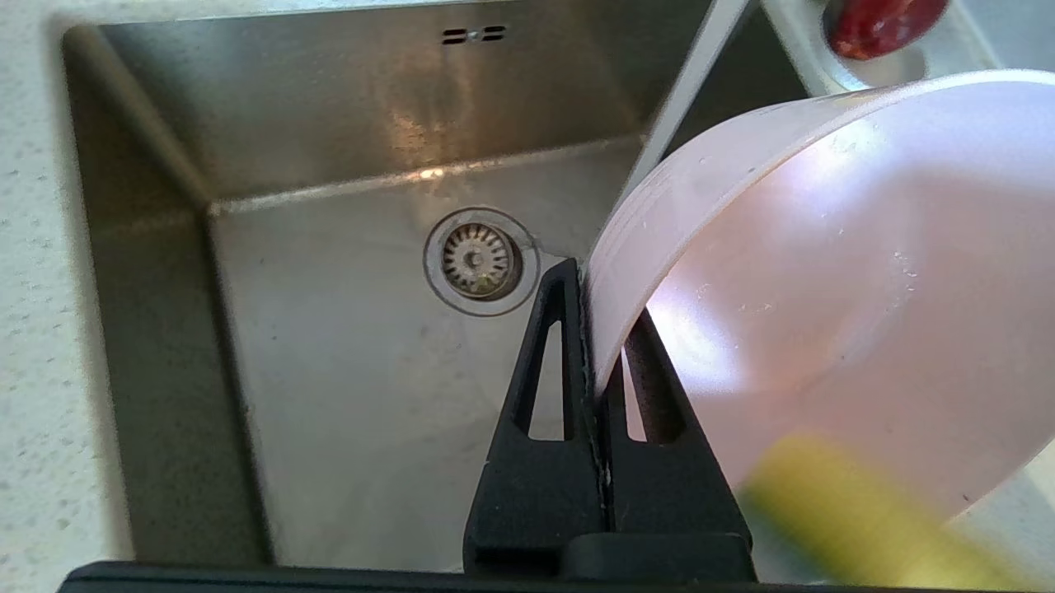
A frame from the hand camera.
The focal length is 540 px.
width check, the drain strainer at pixel column 481, row 258 vs 4.9 cm: is it wider
(yes/no)
Yes
Looking at this photo, what's the depth of the drain strainer at pixel column 481, row 258?
It's 54.1 cm away.
